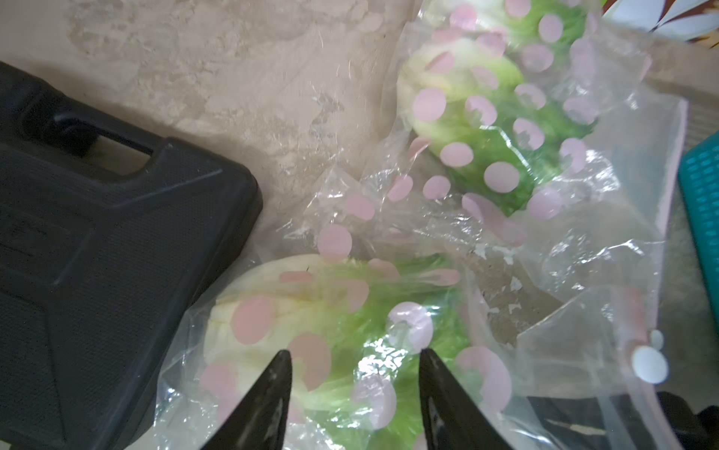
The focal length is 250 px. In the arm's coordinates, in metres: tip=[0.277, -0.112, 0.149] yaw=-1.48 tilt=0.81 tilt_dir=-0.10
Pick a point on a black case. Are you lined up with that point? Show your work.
Black case: at (116, 247)
Going straight down, the gripper lands at: (342, 348)
Error right in the picture: about -0.140 m
Error up in the picture: about 0.054 m
Picture right, in the arm's axes = (cos(yaw), sin(yaw)) = (cos(-1.48), sin(-1.48)) = (0.091, -0.996)
Picture up, in the arm's axes = (-sin(yaw), cos(yaw)) = (0.996, 0.091)
Move = error right * picture right + error up * picture up = -0.140 * (0.091, -0.996) + 0.054 * (0.996, 0.091) = (0.041, 0.144) m
Target = tip + move = (0.277, -0.112) + (0.041, 0.144) = (0.318, 0.032) m
Length of the move = sqrt(0.041^2 + 0.144^2) = 0.150 m
Lined up (within 0.02 m)? 0.150 >= 0.02, so no
